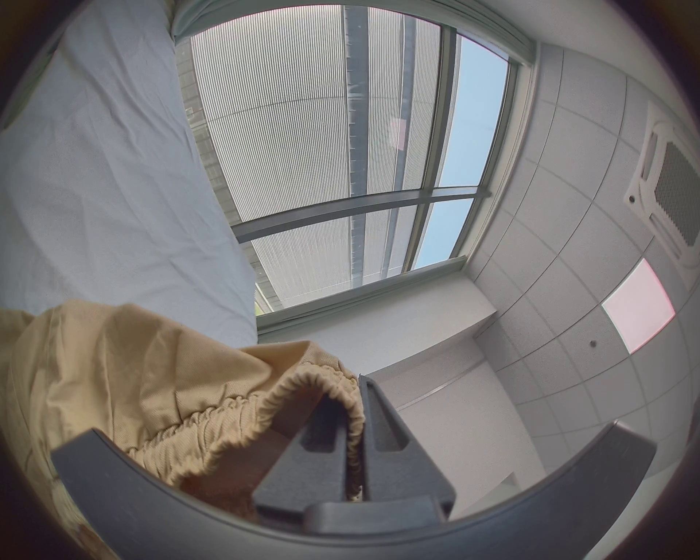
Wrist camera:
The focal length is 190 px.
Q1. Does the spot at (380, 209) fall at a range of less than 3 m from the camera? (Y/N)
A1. Y.

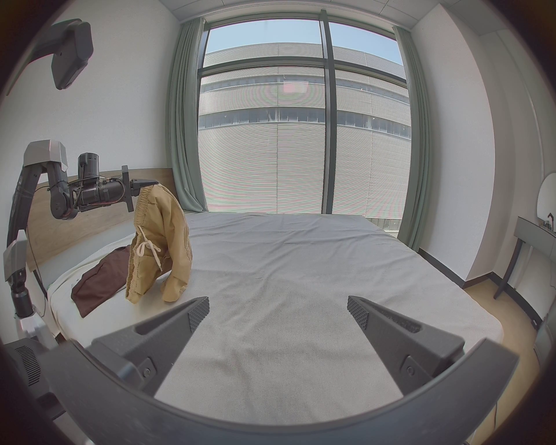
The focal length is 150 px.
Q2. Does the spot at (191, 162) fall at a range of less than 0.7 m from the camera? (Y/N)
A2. N.

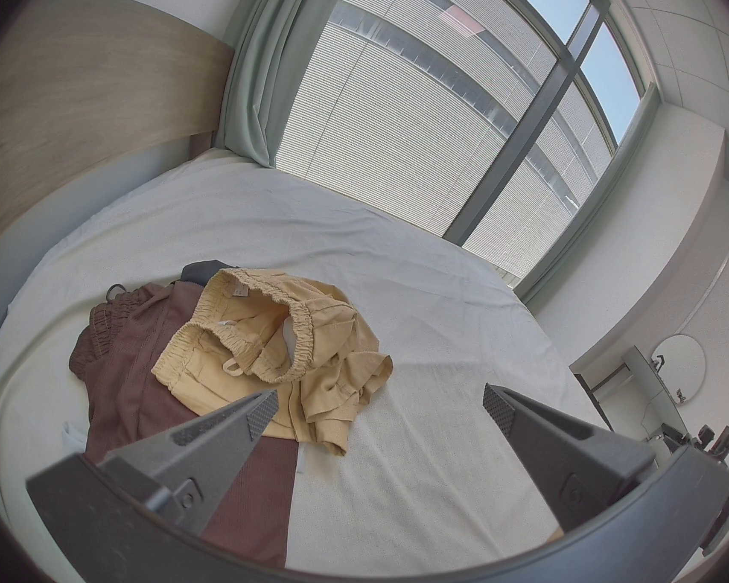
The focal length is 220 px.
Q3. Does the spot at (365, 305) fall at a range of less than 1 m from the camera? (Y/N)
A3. Y.

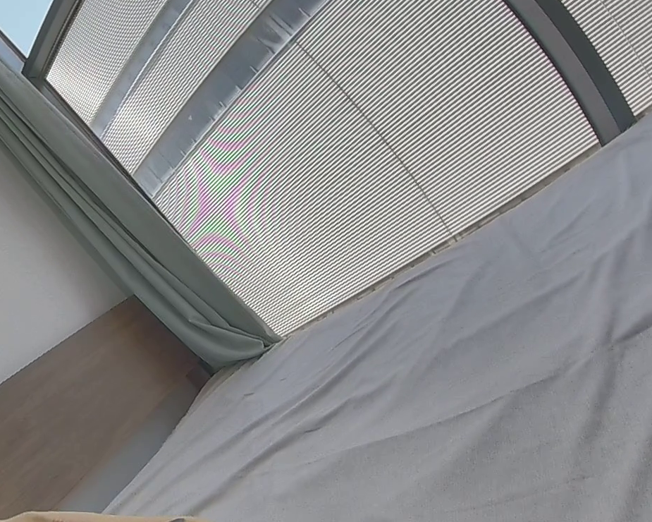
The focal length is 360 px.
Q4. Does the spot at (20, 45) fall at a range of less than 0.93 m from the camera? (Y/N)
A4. N.

